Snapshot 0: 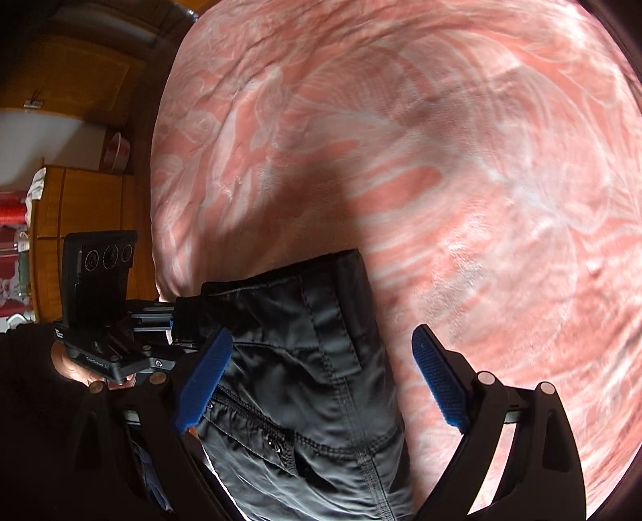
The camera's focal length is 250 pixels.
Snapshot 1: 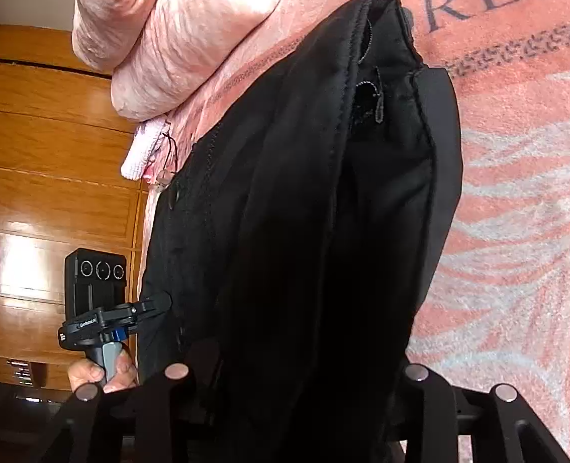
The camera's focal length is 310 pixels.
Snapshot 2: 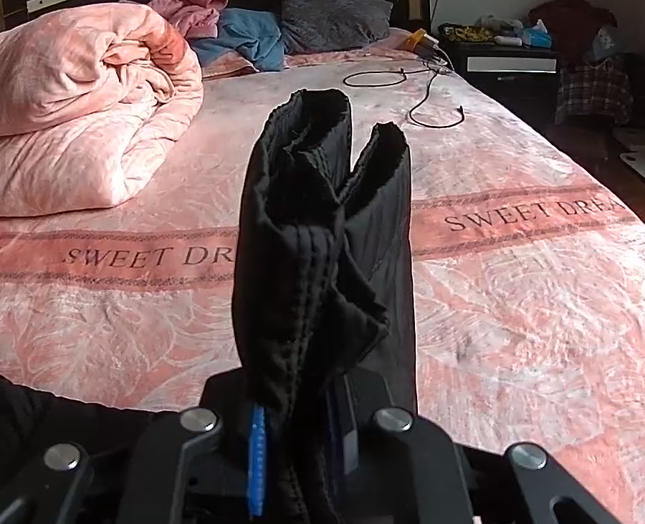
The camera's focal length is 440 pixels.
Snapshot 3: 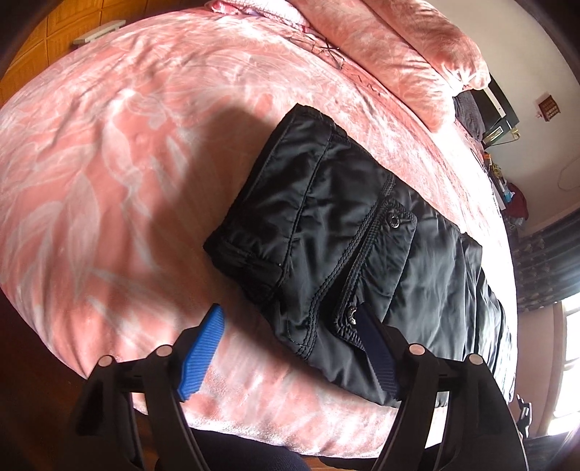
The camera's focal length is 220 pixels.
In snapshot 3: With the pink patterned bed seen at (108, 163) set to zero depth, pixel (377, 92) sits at two hundred seventy-five millimetres.
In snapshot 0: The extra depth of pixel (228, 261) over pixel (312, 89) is forty-one millimetres.
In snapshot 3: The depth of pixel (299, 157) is one hundred forty-seven millimetres.
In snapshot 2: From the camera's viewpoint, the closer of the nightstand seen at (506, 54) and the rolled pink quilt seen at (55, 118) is the rolled pink quilt.
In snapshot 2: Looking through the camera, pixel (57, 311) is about five hundred nineteen millimetres away.
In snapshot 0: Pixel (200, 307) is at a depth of one hundred sixty-one millimetres.
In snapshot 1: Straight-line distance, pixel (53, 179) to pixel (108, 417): two thousand one hundred fourteen millimetres.
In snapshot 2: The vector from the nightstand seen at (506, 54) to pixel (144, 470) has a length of one thousand nine hundred seventeen millimetres.
